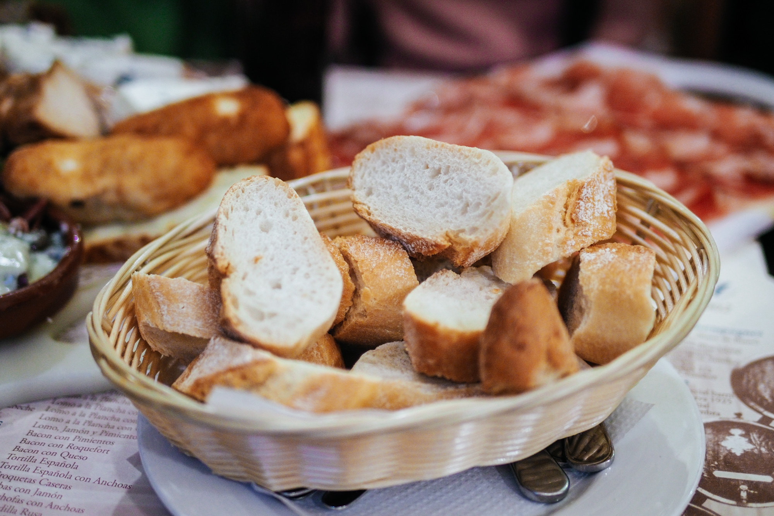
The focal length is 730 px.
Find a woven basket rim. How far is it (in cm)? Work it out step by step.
Pixel: (421, 411)
Endpoints: (110, 379), (699, 314)
Apparent size = √((699 - 110)² + (379 - 314)²) = 593 px
True size ≈ 22.8 cm
Depth = focal length · true size / apparent size = 730 · 22.8 / 593 = 28.1 cm
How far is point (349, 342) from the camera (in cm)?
39.2
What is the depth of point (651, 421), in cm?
35.8
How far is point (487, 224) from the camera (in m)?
0.36
